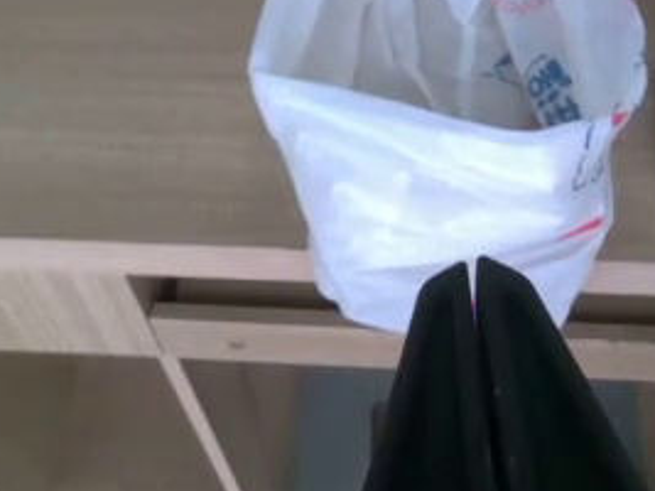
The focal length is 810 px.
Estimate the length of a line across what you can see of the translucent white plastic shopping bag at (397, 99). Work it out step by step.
Physical size ≈ 18.3 cm
Endpoints: (258, 99), (641, 99)
Size in the image = 641 - 258 = 383 px
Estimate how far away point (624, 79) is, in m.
0.398
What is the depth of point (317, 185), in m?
0.389
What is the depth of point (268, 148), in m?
0.503
